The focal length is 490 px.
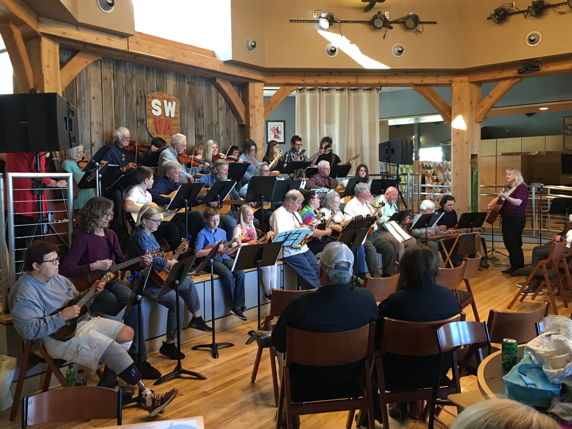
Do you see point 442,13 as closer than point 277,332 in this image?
No

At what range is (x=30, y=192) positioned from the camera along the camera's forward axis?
4.10 m

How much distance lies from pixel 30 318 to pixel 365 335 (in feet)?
6.86

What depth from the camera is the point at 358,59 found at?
30.7 feet

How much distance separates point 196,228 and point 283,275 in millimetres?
1200

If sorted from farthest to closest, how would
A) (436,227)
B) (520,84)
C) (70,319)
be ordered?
(520,84) > (436,227) > (70,319)

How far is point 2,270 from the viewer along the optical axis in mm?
3682

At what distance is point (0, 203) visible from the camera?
3680 millimetres

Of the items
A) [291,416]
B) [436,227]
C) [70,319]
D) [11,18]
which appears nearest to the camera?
[291,416]

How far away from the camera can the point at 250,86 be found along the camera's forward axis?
8938 mm

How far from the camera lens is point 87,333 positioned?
10.7ft

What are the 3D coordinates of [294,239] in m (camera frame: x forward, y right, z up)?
(5.15, 0.09, -0.26)

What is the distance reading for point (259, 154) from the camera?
905cm

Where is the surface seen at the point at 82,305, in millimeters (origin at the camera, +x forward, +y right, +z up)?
(3316, -1373, -615)

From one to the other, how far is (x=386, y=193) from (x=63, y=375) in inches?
209

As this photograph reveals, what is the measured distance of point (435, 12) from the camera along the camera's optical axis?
9531mm

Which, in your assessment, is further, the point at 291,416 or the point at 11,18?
the point at 11,18

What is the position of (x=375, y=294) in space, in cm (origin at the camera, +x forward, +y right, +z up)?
(407, 74, -66)

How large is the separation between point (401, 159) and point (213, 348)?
6363mm

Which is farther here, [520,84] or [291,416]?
[520,84]

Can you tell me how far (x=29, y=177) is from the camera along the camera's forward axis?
3.90 metres

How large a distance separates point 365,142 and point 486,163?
3.78m

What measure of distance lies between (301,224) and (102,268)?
2610 mm
